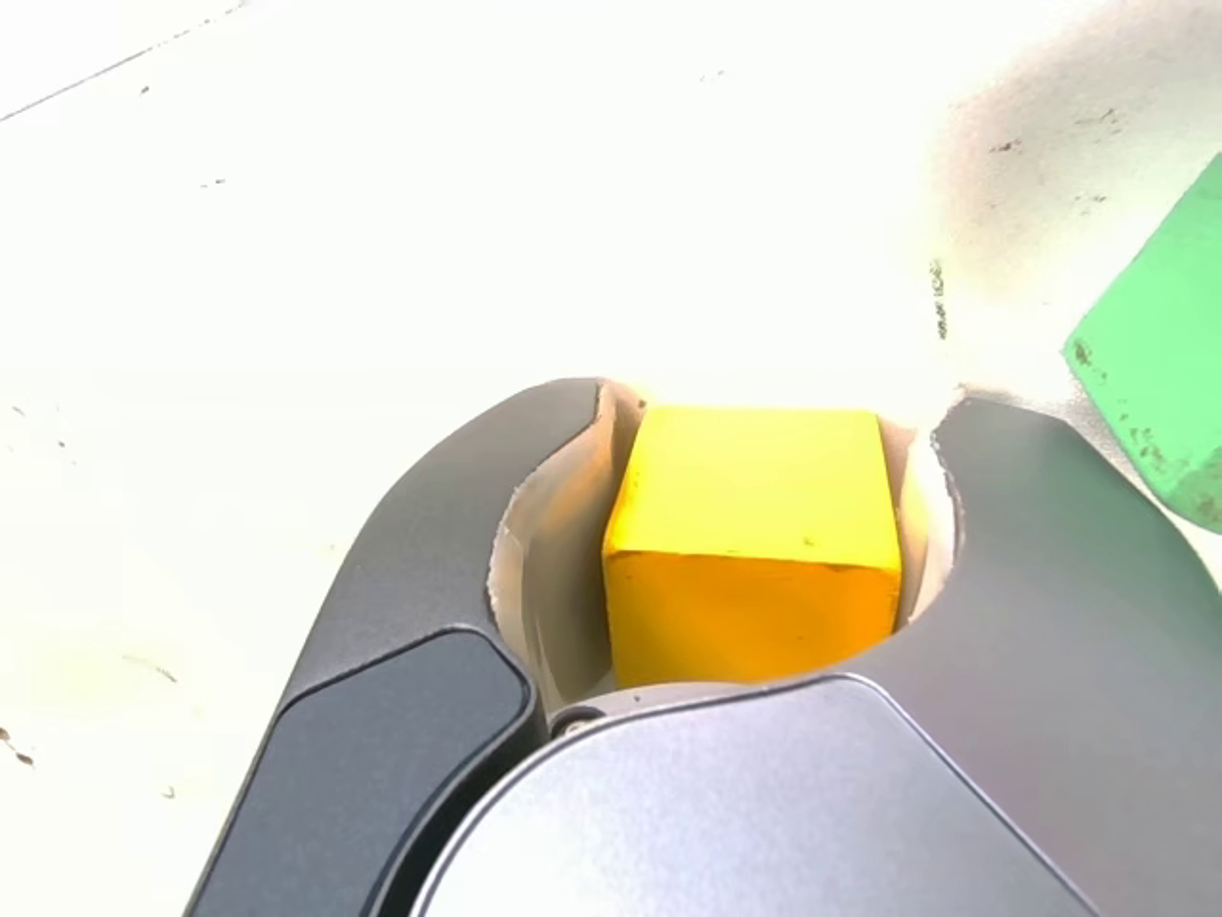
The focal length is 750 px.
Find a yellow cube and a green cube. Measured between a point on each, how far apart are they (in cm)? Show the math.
Yellow cube: at (755, 518), depth ≈ 10.5 cm
Green cube: at (1161, 365), depth ≈ 9.2 cm
Difference across the image ≈ 5.2 cm
Depth difference = 10.5 − 9.2 = 1.3 cm
Straight-line distance = √(difference across the image² + depth difference²) = √(5.2² + 1.3²) = 5.4 cm
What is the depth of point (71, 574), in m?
0.203
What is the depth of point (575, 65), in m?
0.107
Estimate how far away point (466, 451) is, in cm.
9.8
